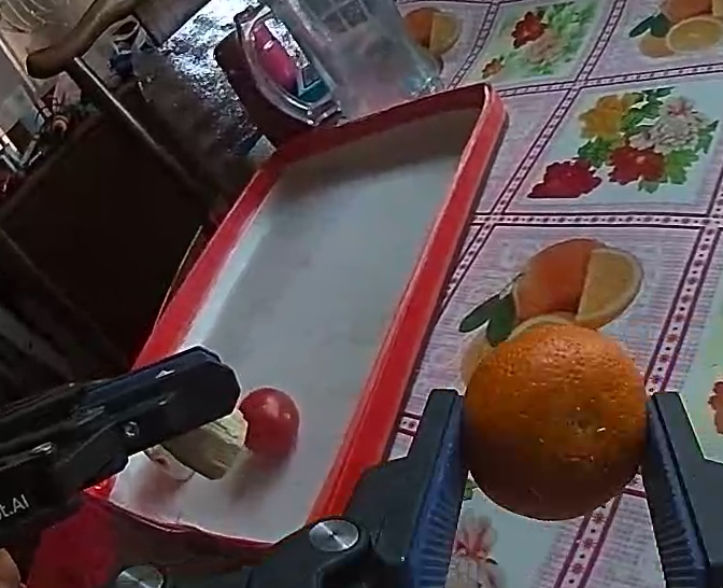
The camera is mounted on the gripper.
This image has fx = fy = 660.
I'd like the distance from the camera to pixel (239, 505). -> 12.4 inches
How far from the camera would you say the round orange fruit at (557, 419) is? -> 4.2 inches
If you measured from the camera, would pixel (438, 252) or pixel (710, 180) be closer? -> pixel (710, 180)
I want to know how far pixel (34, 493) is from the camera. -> 6.2 inches
